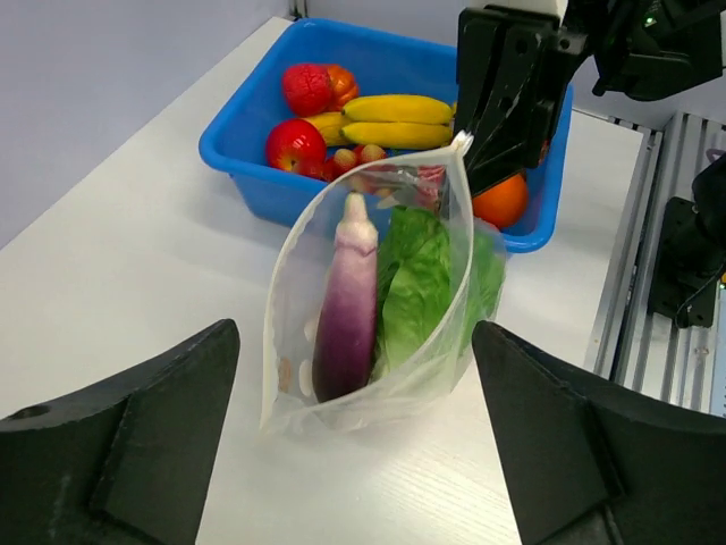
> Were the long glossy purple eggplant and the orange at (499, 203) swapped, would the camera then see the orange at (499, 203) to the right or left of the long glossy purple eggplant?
Left
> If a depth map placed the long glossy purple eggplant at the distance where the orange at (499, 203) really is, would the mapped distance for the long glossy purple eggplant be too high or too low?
Too high
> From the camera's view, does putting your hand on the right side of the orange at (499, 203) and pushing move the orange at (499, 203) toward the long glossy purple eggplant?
Yes
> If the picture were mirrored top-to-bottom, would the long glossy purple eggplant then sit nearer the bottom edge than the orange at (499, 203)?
No
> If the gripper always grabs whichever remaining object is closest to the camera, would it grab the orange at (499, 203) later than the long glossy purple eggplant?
Yes
